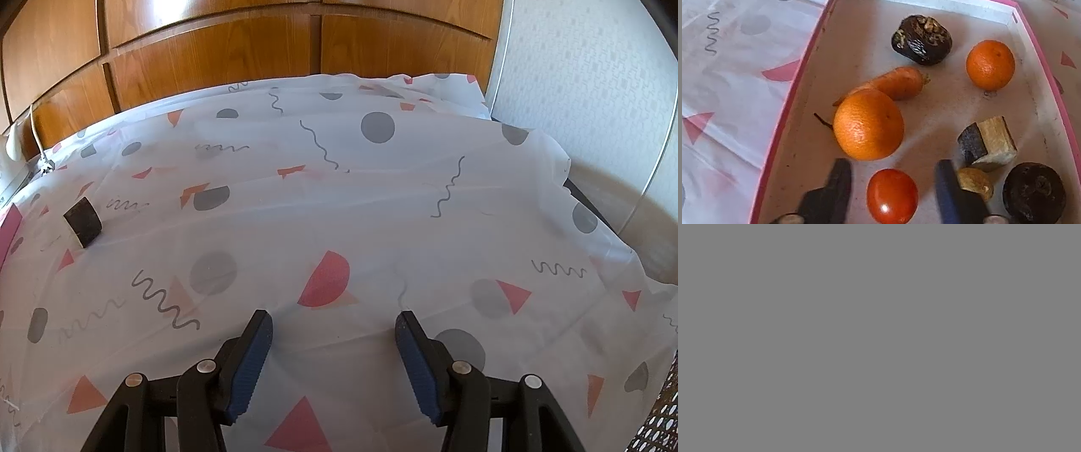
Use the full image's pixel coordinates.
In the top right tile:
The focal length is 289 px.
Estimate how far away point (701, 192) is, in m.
0.139
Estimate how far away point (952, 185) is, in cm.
9.7
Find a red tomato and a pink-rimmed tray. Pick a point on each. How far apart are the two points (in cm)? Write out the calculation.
Red tomato: at (892, 197), depth ≈ 13.5 cm
Pink-rimmed tray: at (1019, 92), depth ≈ 23.2 cm
Offset across the image ≈ 12.1 cm
Depth offset = 23.2 − 13.5 = 9.7 cm
Distance = √(offset across the image² + depth offset²) = √(12.1² + 9.7²) = 15.5 cm
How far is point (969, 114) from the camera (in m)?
0.208
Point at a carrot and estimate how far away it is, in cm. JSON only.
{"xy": [894, 82], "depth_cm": 19.3}
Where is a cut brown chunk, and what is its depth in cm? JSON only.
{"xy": [988, 143], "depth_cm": 15.9}
